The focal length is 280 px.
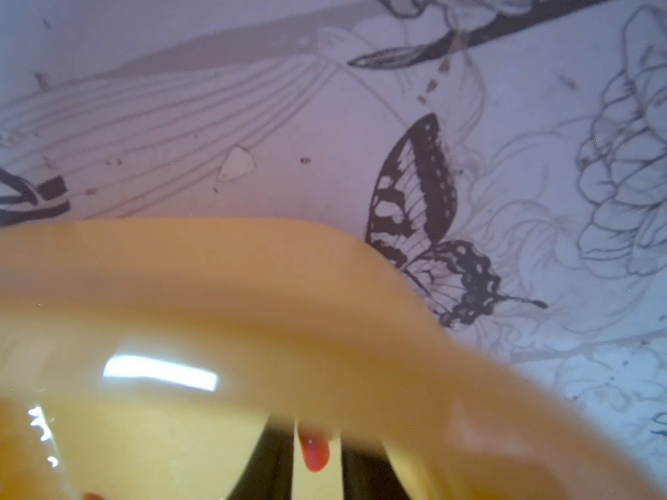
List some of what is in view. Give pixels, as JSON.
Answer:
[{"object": "tiny red rubbery tube-shaped sleeve", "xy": [315, 453]}]

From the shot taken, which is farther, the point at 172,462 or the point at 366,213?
the point at 172,462

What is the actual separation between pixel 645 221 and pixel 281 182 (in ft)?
0.328

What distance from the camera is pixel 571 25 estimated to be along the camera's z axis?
0.221 ft

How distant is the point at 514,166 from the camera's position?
0.077 m

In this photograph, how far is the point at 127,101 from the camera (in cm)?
6.9

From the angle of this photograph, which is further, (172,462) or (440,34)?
(172,462)

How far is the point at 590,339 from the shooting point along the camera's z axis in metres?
0.095

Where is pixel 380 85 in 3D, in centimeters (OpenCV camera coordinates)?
(1.1, -3.8, 7.0)

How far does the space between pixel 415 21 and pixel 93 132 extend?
8.6 cm

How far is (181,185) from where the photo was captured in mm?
76

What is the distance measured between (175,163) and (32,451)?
11.9cm

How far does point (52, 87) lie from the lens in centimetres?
6.8

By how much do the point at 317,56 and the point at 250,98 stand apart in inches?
0.75

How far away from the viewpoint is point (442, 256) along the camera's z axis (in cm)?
8.5

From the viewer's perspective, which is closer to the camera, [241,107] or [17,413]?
[241,107]

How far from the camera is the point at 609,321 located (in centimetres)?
9.3

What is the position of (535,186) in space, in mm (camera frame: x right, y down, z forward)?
(54, -16, 79)
